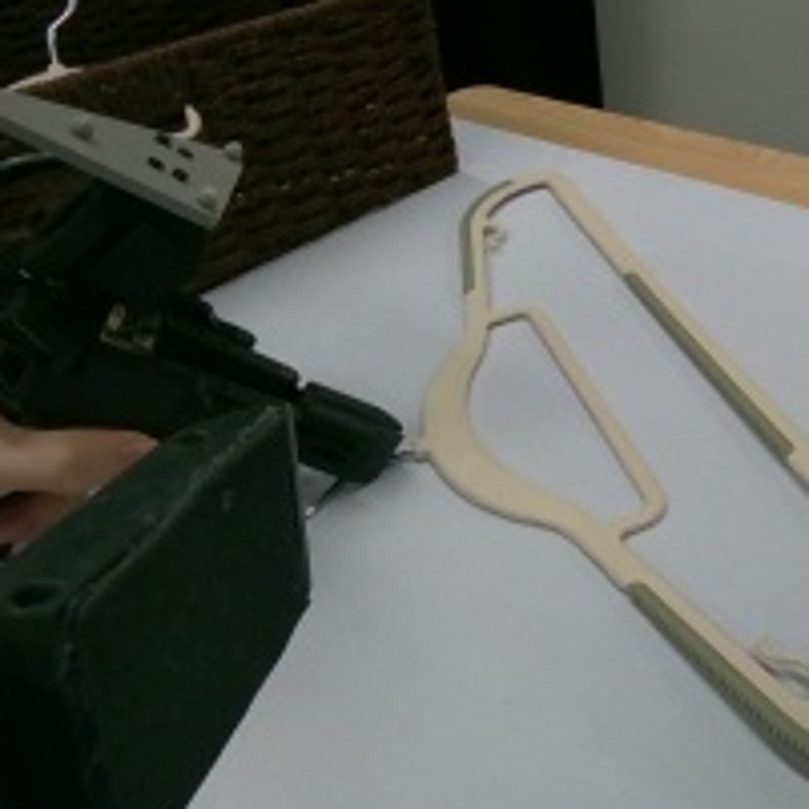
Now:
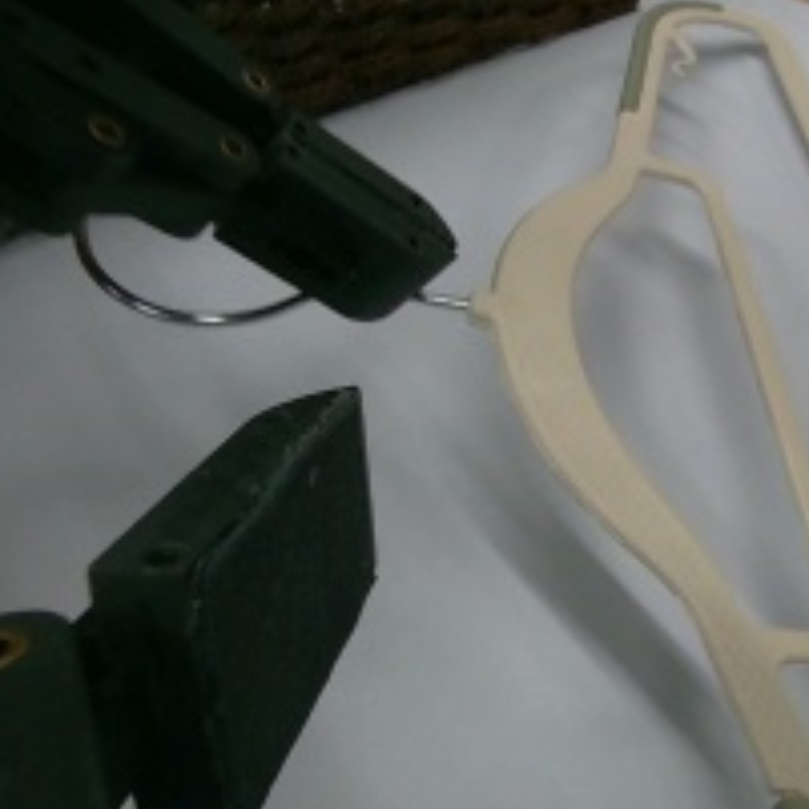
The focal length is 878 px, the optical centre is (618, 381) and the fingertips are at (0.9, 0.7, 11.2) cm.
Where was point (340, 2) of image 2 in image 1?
[240, 197]
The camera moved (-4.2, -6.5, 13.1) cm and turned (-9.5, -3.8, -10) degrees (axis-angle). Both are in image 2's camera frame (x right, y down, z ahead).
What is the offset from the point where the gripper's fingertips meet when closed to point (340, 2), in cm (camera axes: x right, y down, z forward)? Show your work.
In image 1: (240, 197)
Lens distortion: small, but the point shifts too little to triangulate reliably
Estimated depth ≈ 30.9 cm
Right of the camera ≈ -9.9 cm
Down from the camera ≈ -13.5 cm
Offset = (right, down, depth) − fingertips = (-9.9, -13.5, 30.9) − (0.9, 0.7, 11.2) = (-10.8, -14.2, 19.7) cm
Between the fingers? no
